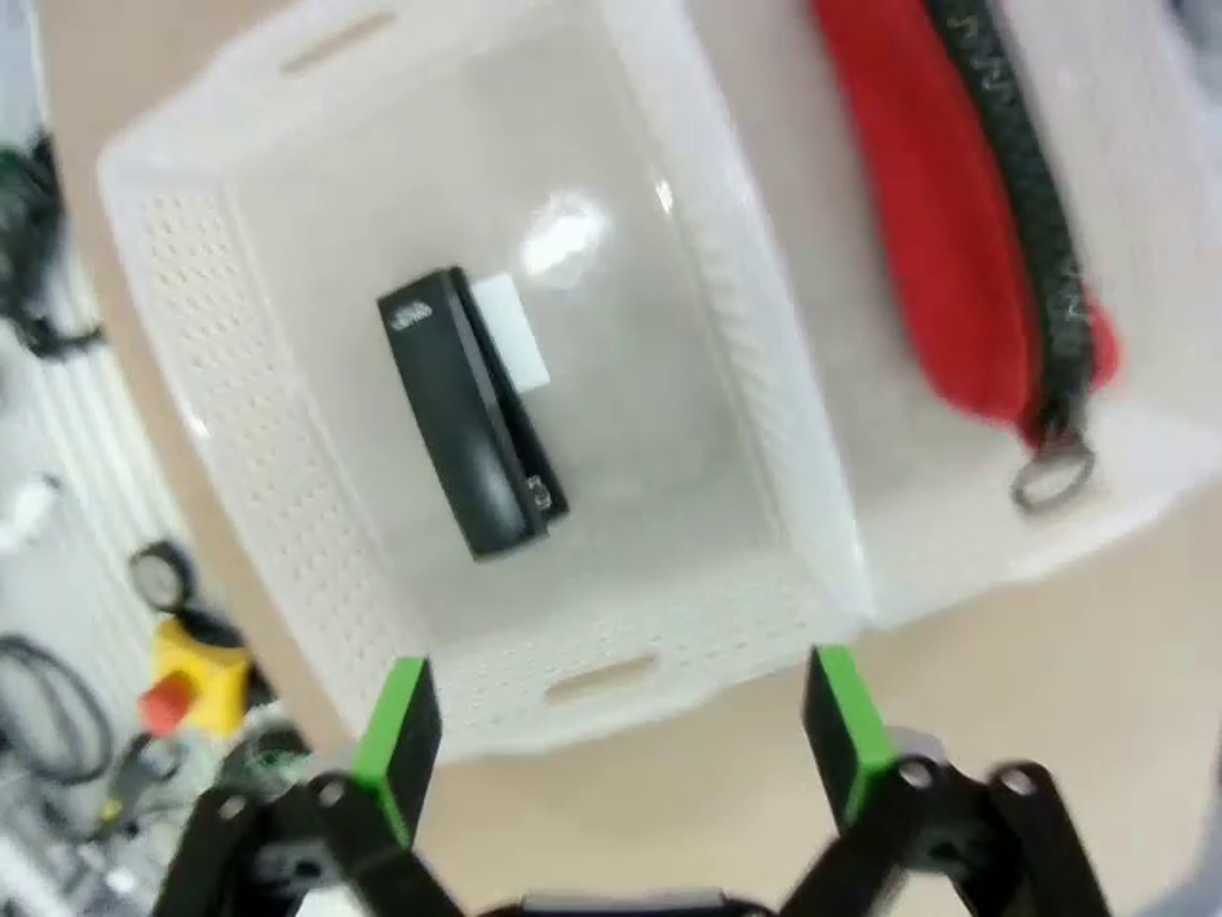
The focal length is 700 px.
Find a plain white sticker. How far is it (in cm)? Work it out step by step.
Location: (499, 300)
Edge pixels: (488, 277), (533, 389)
Size in the image = √((533 − 488)² + (389 − 277)²) = 121 px
Real size ≈ 5.2 cm
Distance = focal length × real size ÷ size in the image = 700 × 5.2 ÷ 121 = 30.1 cm
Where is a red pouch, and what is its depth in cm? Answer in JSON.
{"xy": [1012, 335], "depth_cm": 19.9}
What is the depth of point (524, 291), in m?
0.285
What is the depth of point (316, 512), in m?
0.290
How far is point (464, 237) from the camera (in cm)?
27.9
